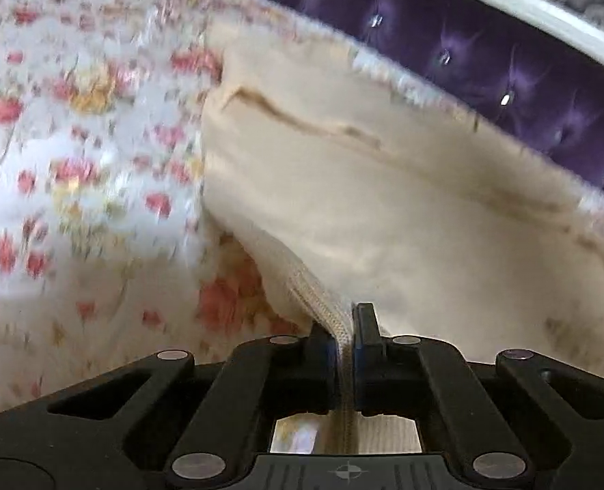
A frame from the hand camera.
Query: Is the point at column 320, row 122 nearer to the camera than the point at column 575, row 364, or the other way round?
Result: the point at column 575, row 364
Query: Guess how far the floral bedspread at column 12, row 154 is from the lens.
Result: roughly 0.231 m
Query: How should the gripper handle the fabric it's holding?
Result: Hold it firmly but gently, and lift slowly so the knit doesn't stretch or snag.
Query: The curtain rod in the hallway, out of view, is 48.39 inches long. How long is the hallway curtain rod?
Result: 48.39 inches
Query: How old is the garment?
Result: The photo can't show how old it is.
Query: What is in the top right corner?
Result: A purple tufted headboard
Query: So how far away from us is the point at column 209, row 241 in this picture?
Result: roughly 0.250 m
Query: What's the distance from my viewpoint to the cream garment at column 422, row 209?
Result: roughly 0.350 m
